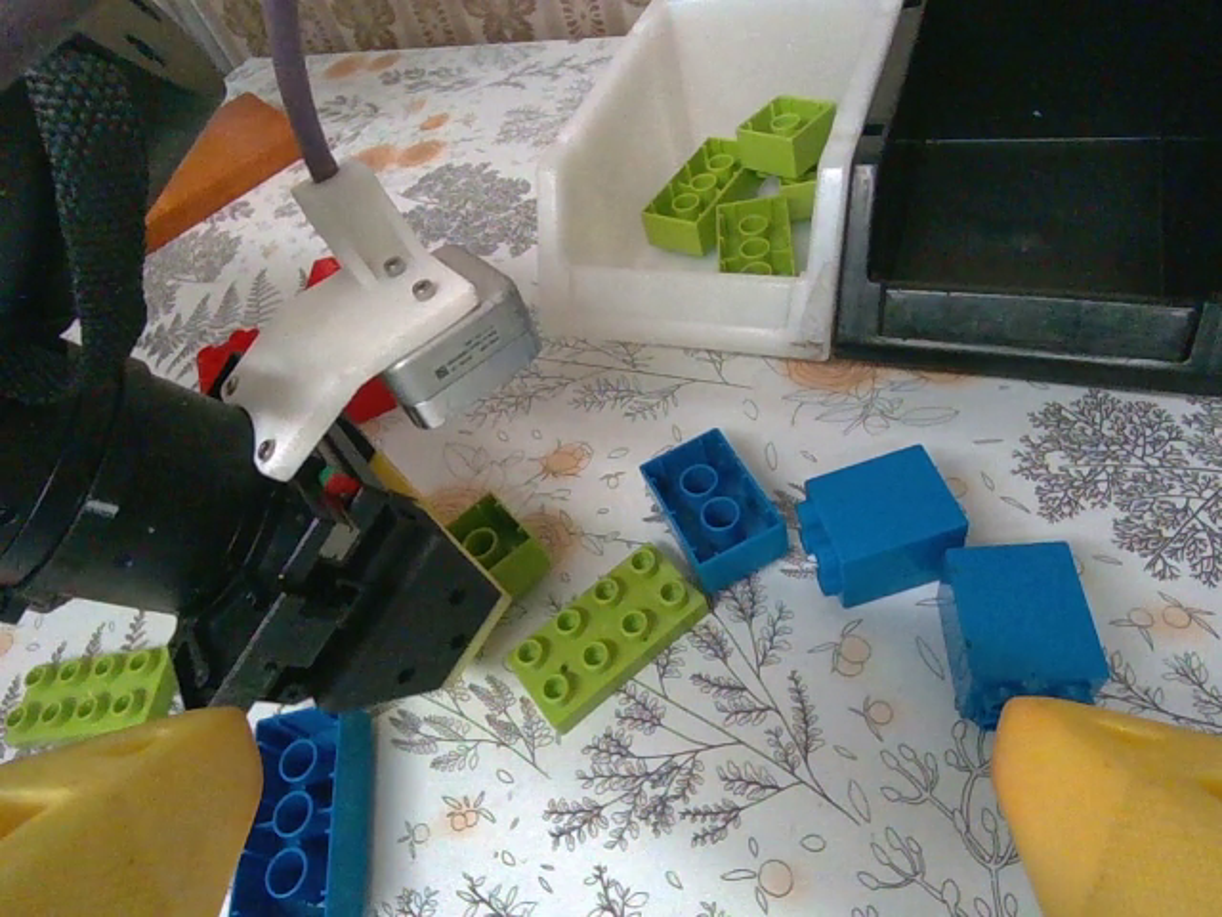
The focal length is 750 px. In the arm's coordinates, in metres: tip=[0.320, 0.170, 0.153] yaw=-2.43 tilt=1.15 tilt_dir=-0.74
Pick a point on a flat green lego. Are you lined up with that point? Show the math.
Flat green lego: pixel (608, 637)
Spot straight below the gripper: (754, 914)
Offset right in the picture ≈ -0.036 m
Offset up in the picture ≈ 0.079 m
Picture right, in the arm's axes = (cos(yaw), sin(yaw)) = (cos(-2.43), sin(-2.43)) = (-0.757, -0.653)
Picture up, in the arm's axes = (-sin(yaw), cos(yaw)) = (0.653, -0.757)
Move = offset right · picture right + offset up · picture up = -0.036 · (-0.757, -0.653) + 0.079 · (0.653, -0.757) = (0.079, -0.036) m
Target = tip + move = (0.320, 0.170) + (0.079, -0.036) = (0.399, 0.134) m
Length of the move = √(0.079² + (-0.036)²) = 0.087 m
Lined up (within 0.02 m)? 0.087 ≥ 0.02, so no
